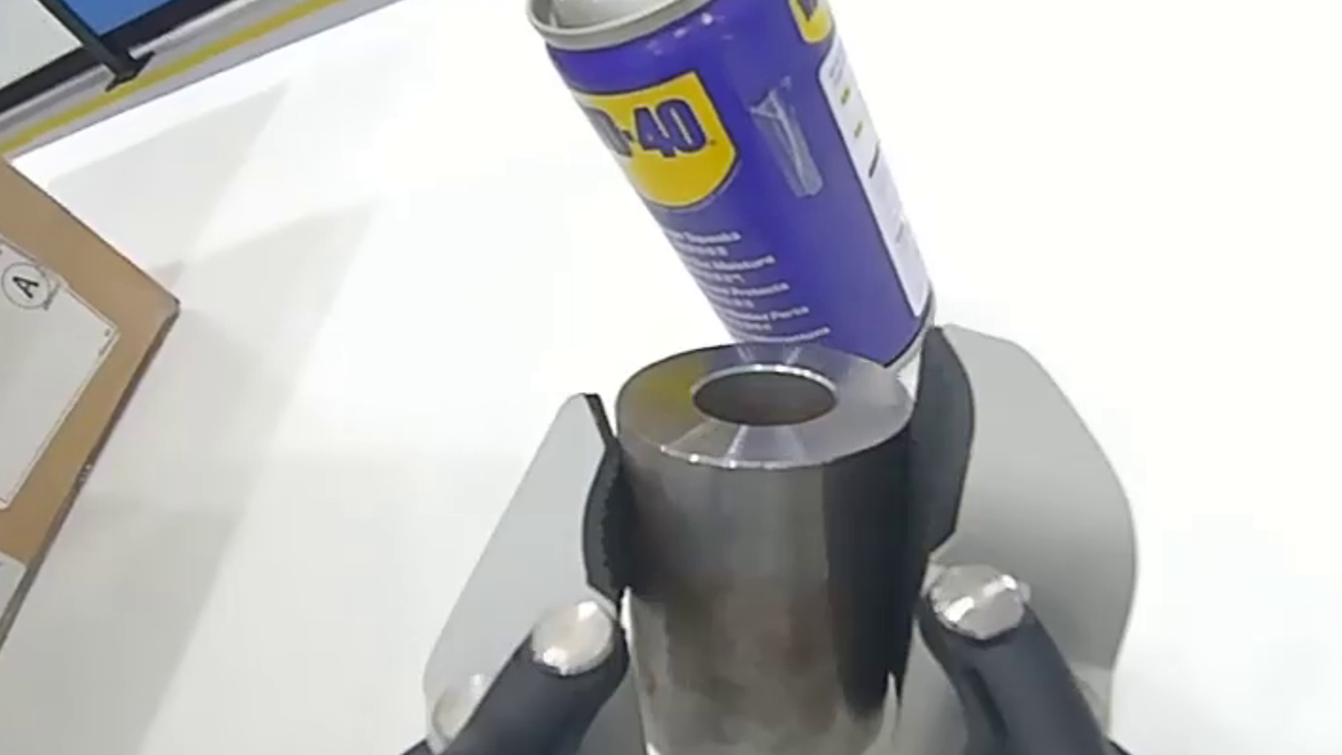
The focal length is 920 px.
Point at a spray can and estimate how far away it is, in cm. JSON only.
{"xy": [681, 10], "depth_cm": 12.8}
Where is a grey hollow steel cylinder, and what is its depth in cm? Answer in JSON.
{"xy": [764, 463], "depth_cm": 9.3}
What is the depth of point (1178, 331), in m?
0.17
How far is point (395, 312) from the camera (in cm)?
27.2
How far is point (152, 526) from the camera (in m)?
0.26
